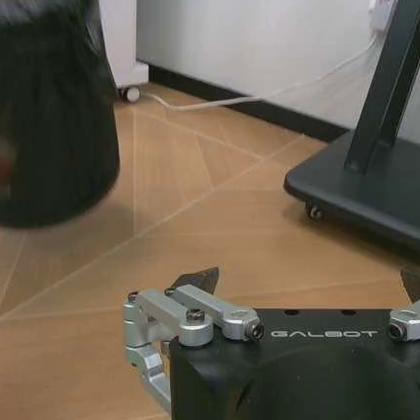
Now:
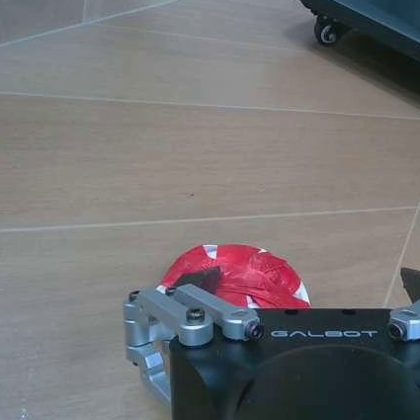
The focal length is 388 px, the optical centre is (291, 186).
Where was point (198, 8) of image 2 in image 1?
[214, 204]
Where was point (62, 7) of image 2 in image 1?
[117, 225]
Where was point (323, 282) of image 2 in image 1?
out of view
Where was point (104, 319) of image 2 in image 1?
out of view
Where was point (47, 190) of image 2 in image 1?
[118, 391]
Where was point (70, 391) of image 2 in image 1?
out of view
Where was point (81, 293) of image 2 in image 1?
out of view
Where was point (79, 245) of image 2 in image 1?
out of view
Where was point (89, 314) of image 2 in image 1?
out of view
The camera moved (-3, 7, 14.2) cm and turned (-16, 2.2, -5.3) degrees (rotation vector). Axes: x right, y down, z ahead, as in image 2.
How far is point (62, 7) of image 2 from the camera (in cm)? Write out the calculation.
Same point in image 1: (117, 225)
Lens distortion: small
Corrected for the turn = (117, 225) rotated by (16, -2.2, 5.3) degrees = (98, 98)
Disparity in y = 98 - 7 = 91 px
Pixels from centre = 98 - 186 = -88 px
Depth = (focal length · move down - pixels from centre · move ahead) / disparity = (388 · 7 - (-88) · 14.2) / 91 = (2716 - (-1249.6)) / 91 = 3965.6 / 91 = 43.6 cm
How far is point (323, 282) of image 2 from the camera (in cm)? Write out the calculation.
Same point in image 1: out of view, so can't triangulate
Estimated depth ≈ 26.9 cm
